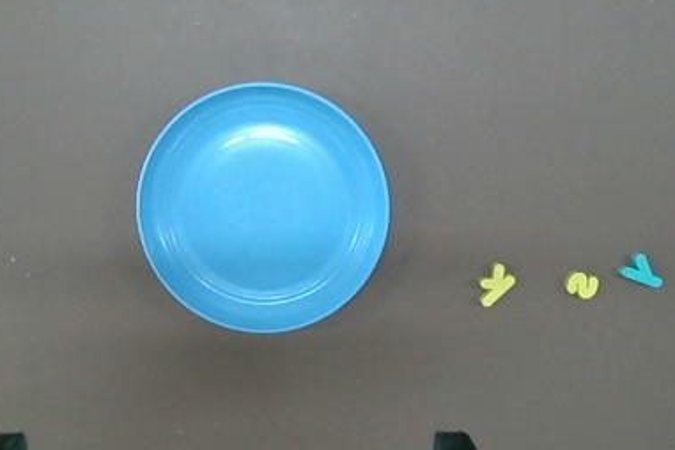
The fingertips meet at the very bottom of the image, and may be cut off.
Question: how much distance between gripper fingers and the blue plate at pixel (261,190)
a. 0.395 metres
b. 0.187 metres
Answer: a

